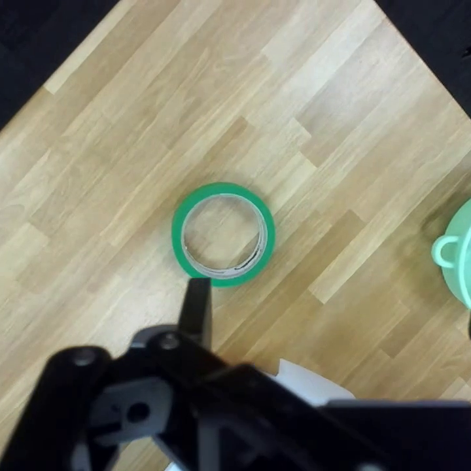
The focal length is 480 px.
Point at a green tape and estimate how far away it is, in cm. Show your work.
Position in the image: (227, 277)
Opposite edges: (171, 234), (275, 234)
Span in the image = 275 - 171 = 104 px
Real span ≈ 9.8 cm
Depth = focal length × real span / span in the image = 480 × 9.8 / 104 = 45.2 cm
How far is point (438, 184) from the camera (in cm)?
51.0
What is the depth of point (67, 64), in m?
0.427
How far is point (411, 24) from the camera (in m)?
1.266
